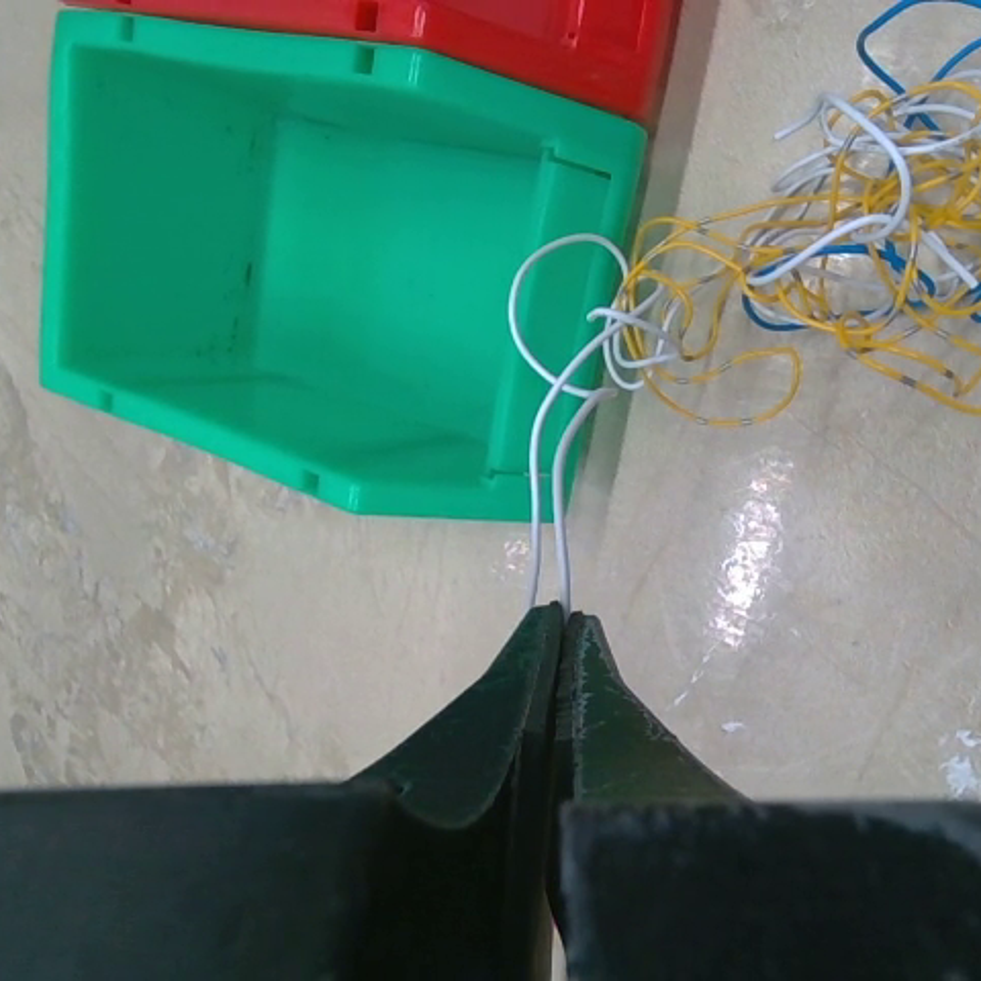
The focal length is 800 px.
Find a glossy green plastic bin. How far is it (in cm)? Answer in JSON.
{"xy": [293, 223], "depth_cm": 31.2}
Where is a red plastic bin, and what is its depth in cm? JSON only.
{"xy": [597, 52], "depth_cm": 21.1}
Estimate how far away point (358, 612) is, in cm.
33.1
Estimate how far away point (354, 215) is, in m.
0.300
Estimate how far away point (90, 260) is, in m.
0.262
